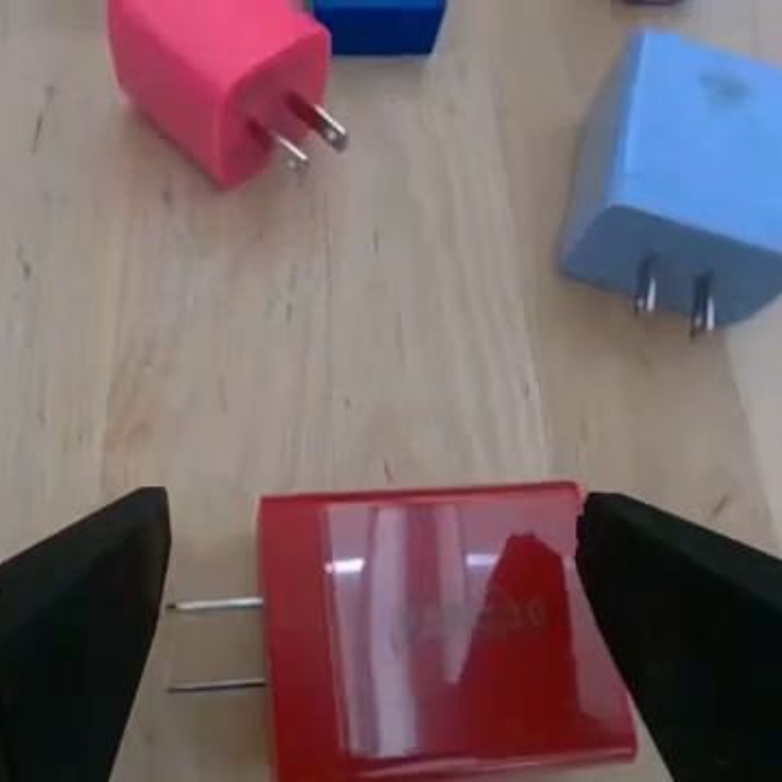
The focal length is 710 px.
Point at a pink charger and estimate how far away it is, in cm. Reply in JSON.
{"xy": [216, 79], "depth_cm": 14.2}
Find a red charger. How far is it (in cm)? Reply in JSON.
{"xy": [446, 622], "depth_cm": 11.1}
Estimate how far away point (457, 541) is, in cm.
11.7
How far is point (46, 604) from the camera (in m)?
0.068
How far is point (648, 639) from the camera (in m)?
0.086
